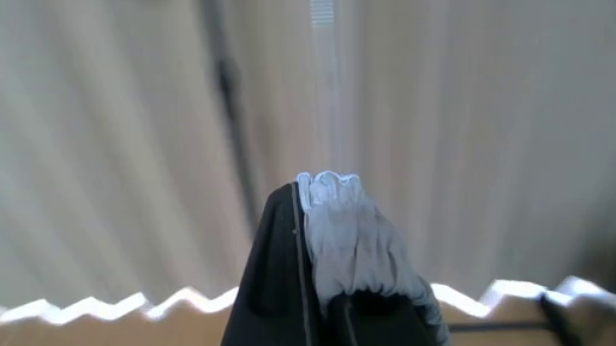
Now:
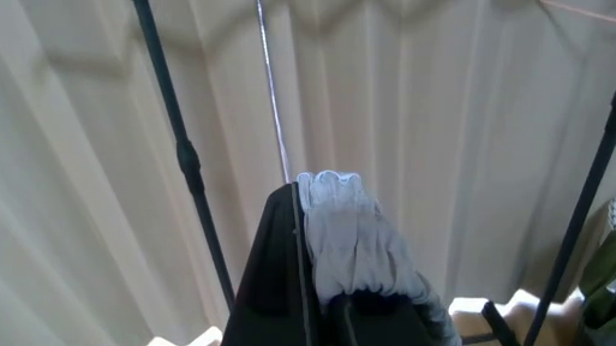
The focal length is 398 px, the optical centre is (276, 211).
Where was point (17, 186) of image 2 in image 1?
[56, 112]
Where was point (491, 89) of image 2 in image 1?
[584, 29]
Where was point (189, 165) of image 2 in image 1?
[228, 82]
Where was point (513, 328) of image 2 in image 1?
[571, 319]
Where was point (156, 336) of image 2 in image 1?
[186, 286]
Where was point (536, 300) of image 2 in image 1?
[597, 291]
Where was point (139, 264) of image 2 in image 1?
[172, 207]
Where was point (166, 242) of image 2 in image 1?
[200, 184]
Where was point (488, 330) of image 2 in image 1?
[543, 319]
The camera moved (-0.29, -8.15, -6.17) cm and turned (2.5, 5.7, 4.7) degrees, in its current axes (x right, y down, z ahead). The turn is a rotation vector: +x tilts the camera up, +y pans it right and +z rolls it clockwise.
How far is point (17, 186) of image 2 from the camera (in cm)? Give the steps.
Same point in image 1: (56, 112)
Lens distortion: small
With the camera's turn undone = (56, 112) rotated by (-2.5, -5.7, -4.7) degrees = (-4, 145)
Parallax in y = 145 - 186 = -41 px
Pixels from centre = 145 - 211 = -66 px
Depth = (focal length * move down - pixels from centre * move ahead) / parallax = (398 * (-8.15) - (-66) * (-6.17)) / (-41) = (-3243.7 - 407.22) / (-41) = -3650.92 / (-41) = 89.0 cm
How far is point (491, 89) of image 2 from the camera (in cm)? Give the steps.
Same point in image 1: (584, 29)
Lens distortion: small
With the camera's turn undone = (584, 29) rotated by (-2.5, -5.7, -4.7) degrees = (507, 40)
Parallax in y = 40 - 89 = -49 px
Pixels from centre = 40 - 211 = -171 px
Depth = (focal length * move down - pixels from centre * move ahead) / parallax = (398 * (-8.15) - (-171) * (-6.17)) / (-49) = (-3243.7 - 1055.07) / (-49) = -4298.77 / (-49) = 87.7 cm
